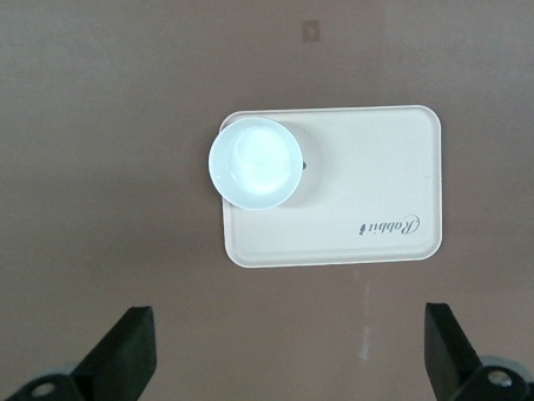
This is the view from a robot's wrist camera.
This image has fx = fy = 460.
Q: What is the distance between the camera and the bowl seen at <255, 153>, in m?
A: 0.62 m.
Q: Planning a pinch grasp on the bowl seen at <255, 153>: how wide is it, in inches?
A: Maybe 5 in.
